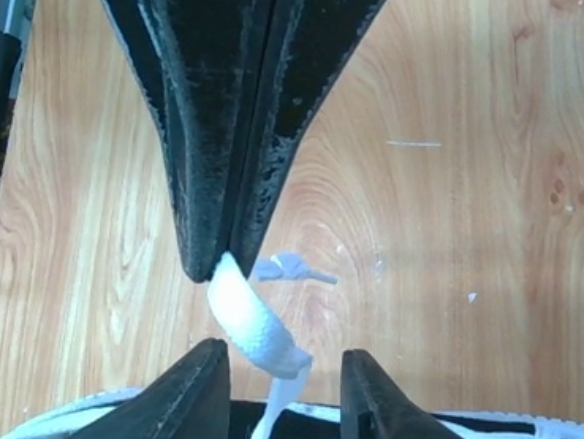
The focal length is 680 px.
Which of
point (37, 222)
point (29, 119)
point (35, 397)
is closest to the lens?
point (35, 397)

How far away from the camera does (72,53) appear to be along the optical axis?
1.209 feet

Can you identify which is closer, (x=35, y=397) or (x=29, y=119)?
(x=35, y=397)

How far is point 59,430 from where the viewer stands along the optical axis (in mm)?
207

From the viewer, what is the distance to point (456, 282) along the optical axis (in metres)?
0.267

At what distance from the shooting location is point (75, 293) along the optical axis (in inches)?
12.57

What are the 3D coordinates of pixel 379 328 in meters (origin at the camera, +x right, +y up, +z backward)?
(0.035, -0.044, -0.270)

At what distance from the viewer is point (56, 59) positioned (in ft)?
1.217

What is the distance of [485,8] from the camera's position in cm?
30.4

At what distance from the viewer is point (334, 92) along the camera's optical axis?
1.025ft

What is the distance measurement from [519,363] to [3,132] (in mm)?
292

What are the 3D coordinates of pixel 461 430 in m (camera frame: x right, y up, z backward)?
(0.052, -0.065, -0.204)

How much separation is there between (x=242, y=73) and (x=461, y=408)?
192 mm

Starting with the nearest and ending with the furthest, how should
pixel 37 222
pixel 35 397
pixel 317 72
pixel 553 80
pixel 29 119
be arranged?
1. pixel 317 72
2. pixel 553 80
3. pixel 35 397
4. pixel 37 222
5. pixel 29 119

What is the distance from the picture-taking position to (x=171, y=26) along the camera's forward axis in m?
0.089

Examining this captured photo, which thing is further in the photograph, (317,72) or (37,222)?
(37,222)

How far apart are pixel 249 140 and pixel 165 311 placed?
206mm

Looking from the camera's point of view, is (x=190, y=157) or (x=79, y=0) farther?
(x=79, y=0)

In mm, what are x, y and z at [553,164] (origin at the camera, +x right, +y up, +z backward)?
(105, 22, -272)

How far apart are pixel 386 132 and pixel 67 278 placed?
164 mm

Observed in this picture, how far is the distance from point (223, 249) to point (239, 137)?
2.5cm

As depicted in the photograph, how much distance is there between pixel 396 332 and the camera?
0.879ft

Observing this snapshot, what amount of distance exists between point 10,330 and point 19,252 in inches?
1.52
